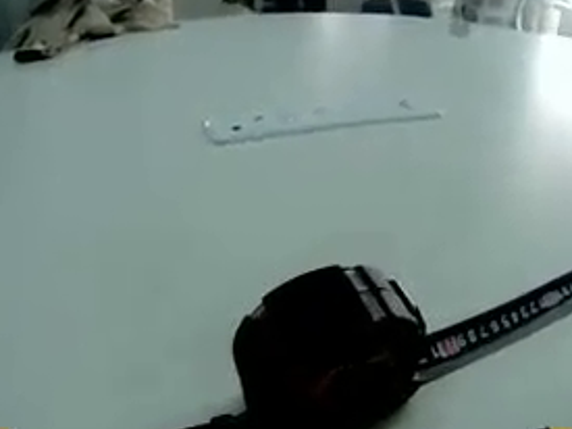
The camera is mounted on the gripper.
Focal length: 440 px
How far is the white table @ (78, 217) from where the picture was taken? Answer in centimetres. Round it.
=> roughly 34 cm
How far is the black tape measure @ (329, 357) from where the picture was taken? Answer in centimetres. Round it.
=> roughly 16 cm
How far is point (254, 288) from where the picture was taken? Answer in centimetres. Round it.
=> roughly 29 cm
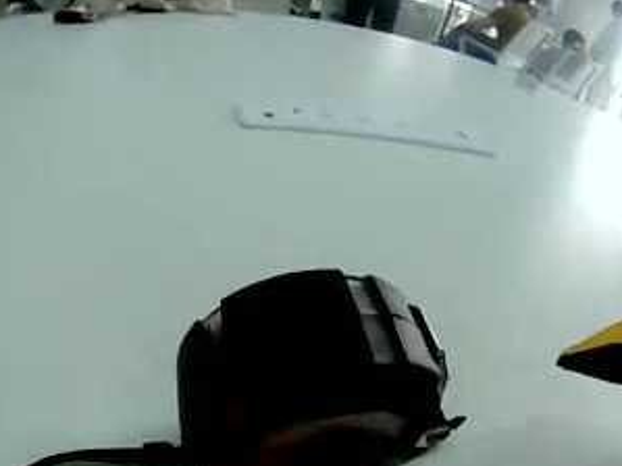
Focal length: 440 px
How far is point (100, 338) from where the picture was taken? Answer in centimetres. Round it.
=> roughly 19 cm
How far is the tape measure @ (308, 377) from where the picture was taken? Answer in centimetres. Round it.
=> roughly 11 cm
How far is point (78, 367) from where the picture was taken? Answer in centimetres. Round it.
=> roughly 17 cm
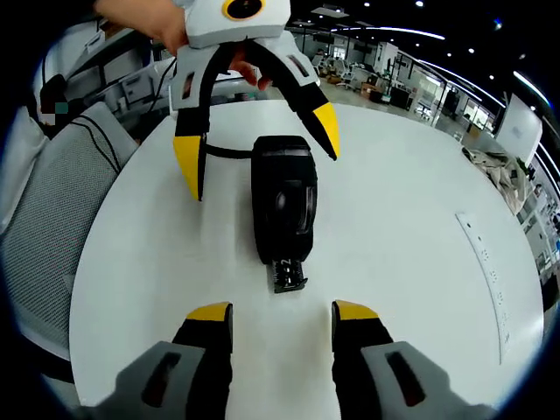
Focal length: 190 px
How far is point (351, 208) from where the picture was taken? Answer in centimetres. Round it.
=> roughly 20 cm
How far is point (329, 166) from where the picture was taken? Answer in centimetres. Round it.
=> roughly 25 cm
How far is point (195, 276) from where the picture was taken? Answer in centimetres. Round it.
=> roughly 14 cm
